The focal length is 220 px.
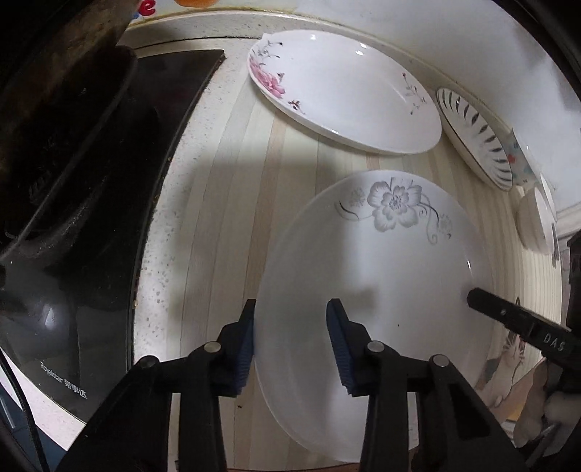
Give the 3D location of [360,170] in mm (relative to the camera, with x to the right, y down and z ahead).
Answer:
(57, -63, 173)

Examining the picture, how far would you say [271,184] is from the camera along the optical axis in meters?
0.156

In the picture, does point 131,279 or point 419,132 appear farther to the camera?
point 419,132

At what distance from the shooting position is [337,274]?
5.48 inches

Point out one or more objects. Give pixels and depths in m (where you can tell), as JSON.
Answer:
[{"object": "pink-flower plate", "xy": [345, 90], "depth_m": 0.198}, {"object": "black glass stove", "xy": [73, 290]}, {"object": "grey flower", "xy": [395, 203], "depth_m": 0.149}, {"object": "dark wok", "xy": [54, 90]}]

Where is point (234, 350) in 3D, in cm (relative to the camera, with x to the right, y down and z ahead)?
(-2.2, 4.0, 7.6)

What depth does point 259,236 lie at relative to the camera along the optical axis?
0.146 metres

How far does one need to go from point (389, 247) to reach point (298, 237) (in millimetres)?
78

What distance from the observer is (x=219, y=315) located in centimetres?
13.0

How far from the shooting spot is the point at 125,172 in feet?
0.435

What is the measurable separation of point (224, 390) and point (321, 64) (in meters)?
0.313

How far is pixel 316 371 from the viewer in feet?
0.384

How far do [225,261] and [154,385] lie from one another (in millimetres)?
92

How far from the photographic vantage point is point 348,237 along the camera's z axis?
143 millimetres

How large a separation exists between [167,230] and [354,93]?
23.3 centimetres

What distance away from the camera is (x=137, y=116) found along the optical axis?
0.144m

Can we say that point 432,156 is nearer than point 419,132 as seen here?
No

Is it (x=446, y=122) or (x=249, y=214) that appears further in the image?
(x=446, y=122)
